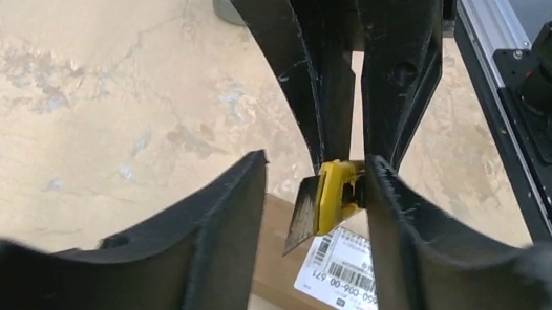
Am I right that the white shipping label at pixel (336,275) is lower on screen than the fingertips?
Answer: Yes.
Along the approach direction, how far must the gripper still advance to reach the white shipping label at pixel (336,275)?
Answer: 35 millimeters.
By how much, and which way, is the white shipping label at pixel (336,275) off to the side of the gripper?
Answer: 8 millimeters right.
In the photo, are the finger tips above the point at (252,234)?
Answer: Yes.
